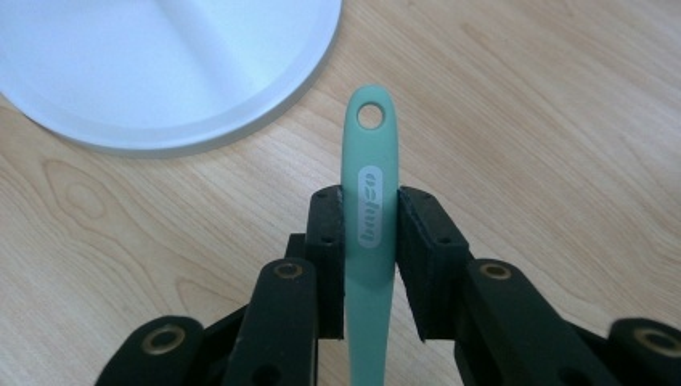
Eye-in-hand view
Pick the nearer of the green handle at pixel (370, 209) and the surface at (161, 187). Answer in a sentence. The green handle at pixel (370, 209) is closer.
More than 3 cm between the camera and the surface at (262, 354)? Reply YES or NO. YES
Is distance camera to the surface at (354, 155) smaller than 5 cm? Reply YES or NO. NO
Distance between the surface at (546, 230) and the green handle at pixel (370, 209) please
I need it in centimetres. Answer in a sentence. It's about 13.7 cm.
What is the distance between the camera and the surface at (522, 277), in centimetres? Tell me briefly. Looks like 6.9 cm.
Depth estimate for the surface at (546, 230), please. I need it in centimetres. Tell me briefly. About 18.9 cm.
